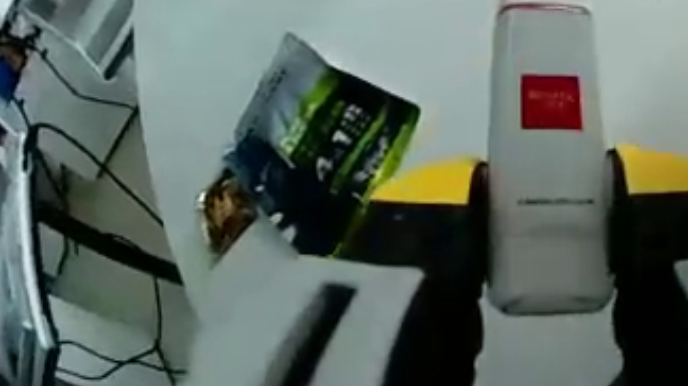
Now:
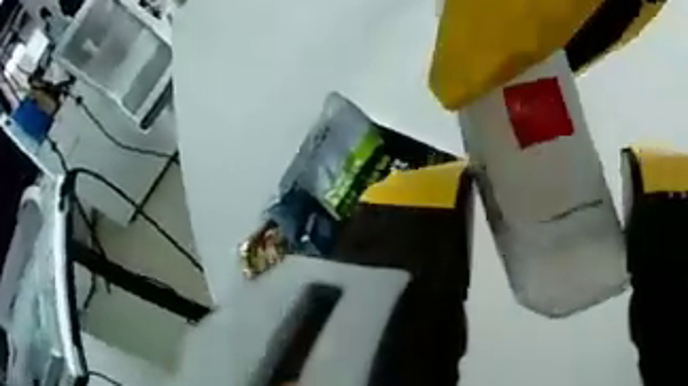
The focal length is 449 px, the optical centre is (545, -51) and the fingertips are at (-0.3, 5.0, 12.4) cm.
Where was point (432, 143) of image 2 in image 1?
[385, 87]
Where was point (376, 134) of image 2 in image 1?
[332, 78]
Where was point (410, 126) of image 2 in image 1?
[364, 69]
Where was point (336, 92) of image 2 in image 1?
[291, 32]
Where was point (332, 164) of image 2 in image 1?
[286, 109]
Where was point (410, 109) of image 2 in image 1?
[363, 51]
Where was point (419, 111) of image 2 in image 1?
[373, 53]
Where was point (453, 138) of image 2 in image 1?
[406, 83]
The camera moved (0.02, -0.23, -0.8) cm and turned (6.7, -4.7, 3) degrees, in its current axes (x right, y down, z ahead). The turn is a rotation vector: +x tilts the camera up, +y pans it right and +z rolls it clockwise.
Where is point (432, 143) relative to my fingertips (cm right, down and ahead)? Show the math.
Same point in image 1: (385, 87)
Lens distortion: too large to triangulate
Depth: about 24.9 cm
Right of the camera: about -6.9 cm
Down from the camera: about 11.8 cm
From the fingertips = (right, down, depth) - fingertips = (-6.9, 11.8, 24.9) - (-0.3, 5.0, 12.4) = (-6.6, 6.8, 12.5) cm
Between the fingers? no
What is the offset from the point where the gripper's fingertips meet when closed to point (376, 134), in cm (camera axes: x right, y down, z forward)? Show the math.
Same point in image 1: (332, 78)
Lens distortion: too large to triangulate
Depth: about 26.8 cm
Right of the camera: about -11.3 cm
Down from the camera: about 12.4 cm
From the fingertips = (right, down, depth) - fingertips = (-11.3, 12.4, 26.8) - (-0.3, 5.0, 12.4) = (-11.0, 7.4, 14.4) cm
Between the fingers? no
